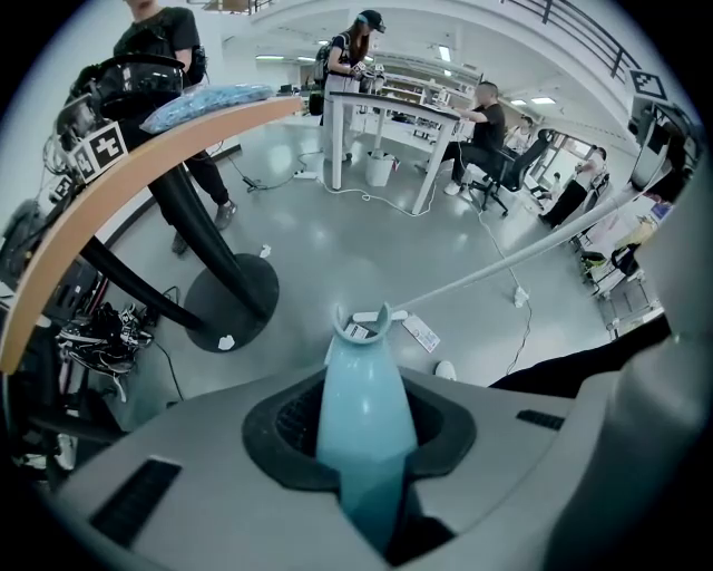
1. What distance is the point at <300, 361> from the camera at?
67.9 centimeters
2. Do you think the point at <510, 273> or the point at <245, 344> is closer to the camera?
The point at <245, 344>
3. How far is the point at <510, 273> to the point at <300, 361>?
165.1 centimeters
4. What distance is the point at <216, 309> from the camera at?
73.3 centimeters
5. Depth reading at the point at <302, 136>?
230.2 centimeters
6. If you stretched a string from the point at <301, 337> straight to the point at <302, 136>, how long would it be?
327.6 centimeters
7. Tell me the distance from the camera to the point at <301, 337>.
73.5 centimeters
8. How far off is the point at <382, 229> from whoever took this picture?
116.5 centimeters
